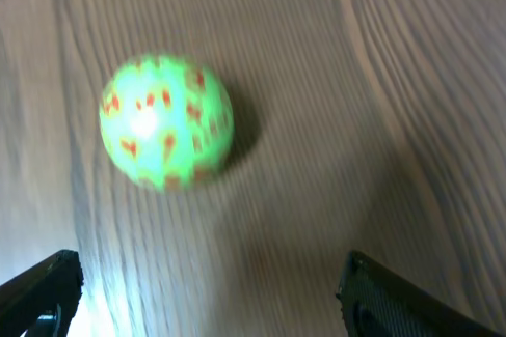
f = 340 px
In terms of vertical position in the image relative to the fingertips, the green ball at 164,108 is further up.
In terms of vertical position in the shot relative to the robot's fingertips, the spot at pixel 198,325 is further down.
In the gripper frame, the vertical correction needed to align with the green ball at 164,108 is 2.6 cm up.
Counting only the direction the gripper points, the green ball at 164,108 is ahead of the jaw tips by 6.5 cm.
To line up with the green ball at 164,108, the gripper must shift left.
